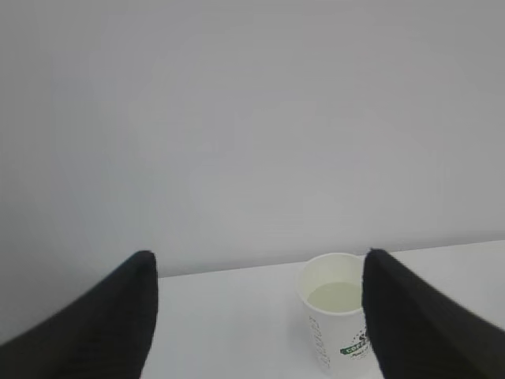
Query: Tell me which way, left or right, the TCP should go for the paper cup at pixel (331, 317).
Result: right
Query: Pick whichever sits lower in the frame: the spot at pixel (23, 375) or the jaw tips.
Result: the spot at pixel (23, 375)
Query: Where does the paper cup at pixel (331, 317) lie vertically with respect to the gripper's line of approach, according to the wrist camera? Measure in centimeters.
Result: 17.8 centimetres down
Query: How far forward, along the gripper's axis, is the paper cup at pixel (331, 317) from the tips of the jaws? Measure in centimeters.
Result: 19.0 centimetres
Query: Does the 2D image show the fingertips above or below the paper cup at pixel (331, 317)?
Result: above
